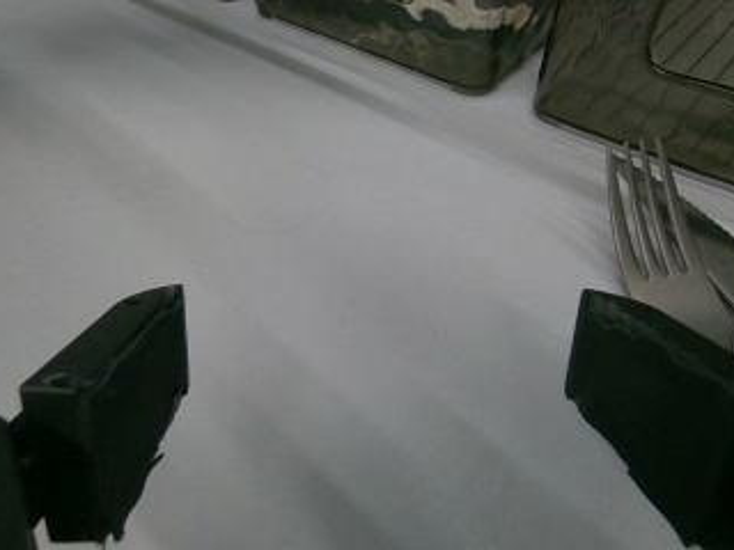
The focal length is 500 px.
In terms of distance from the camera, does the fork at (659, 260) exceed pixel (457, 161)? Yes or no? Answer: no
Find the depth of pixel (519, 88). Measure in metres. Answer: I'd say 0.215 metres.
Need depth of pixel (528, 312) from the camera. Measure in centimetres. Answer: 14.7 centimetres, roughly.
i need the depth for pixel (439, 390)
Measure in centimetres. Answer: About 13.4 centimetres.
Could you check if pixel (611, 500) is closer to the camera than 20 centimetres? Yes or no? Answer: yes
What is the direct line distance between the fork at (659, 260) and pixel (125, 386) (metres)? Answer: Just about 0.152 metres.
